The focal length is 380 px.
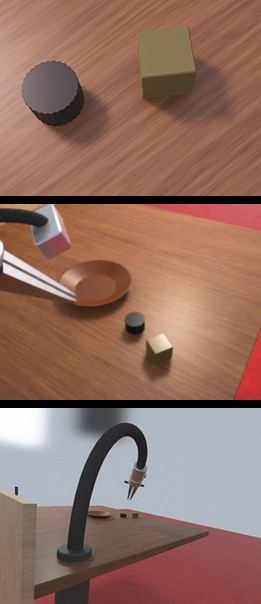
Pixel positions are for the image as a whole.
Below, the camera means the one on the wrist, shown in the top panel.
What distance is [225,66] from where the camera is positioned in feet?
0.951

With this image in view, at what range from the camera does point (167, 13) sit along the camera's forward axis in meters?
0.311

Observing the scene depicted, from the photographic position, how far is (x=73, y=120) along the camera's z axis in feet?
0.915

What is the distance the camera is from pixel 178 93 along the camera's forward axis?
27.9 centimetres

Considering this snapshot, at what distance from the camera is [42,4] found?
1.052 ft
